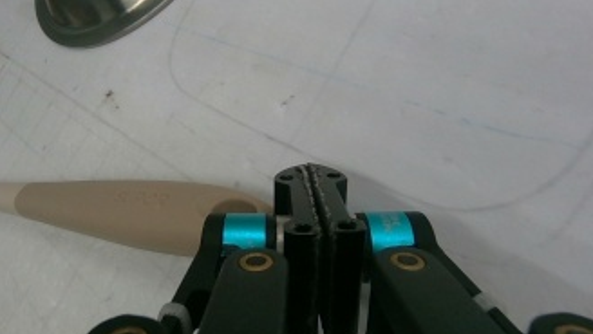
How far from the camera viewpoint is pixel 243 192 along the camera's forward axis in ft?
0.378

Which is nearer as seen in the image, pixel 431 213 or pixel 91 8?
pixel 431 213

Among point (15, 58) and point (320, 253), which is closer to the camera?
point (320, 253)

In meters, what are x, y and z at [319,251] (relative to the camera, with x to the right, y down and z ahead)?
(0.004, 0.016, 0.073)

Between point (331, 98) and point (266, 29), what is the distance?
0.133 feet

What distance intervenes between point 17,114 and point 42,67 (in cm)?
2.8

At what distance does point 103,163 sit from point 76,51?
0.073 m

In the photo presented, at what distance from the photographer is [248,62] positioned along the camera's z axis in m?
0.140

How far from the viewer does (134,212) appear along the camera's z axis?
0.384 feet

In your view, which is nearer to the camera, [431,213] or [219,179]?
[431,213]

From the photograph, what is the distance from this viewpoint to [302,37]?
0.134 meters

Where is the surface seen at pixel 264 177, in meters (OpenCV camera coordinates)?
(-0.010, 0.003, 0.122)

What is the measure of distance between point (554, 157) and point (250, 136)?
0.082 meters

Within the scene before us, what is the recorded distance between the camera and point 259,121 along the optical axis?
13.0 cm

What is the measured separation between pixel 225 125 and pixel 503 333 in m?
0.105

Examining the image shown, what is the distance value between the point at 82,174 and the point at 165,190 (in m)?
0.065

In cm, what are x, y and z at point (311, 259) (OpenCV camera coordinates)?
(0.3, 1.7, 7.2)

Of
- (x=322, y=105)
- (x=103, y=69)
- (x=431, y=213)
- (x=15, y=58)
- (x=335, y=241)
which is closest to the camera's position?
(x=335, y=241)

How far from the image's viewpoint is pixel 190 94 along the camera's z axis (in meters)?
0.147

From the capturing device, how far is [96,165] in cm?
15.7

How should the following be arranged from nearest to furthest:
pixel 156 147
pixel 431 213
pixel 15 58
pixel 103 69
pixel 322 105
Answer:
pixel 431 213, pixel 322 105, pixel 156 147, pixel 103 69, pixel 15 58

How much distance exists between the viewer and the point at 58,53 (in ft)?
0.644

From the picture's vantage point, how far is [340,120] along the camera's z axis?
0.118 metres
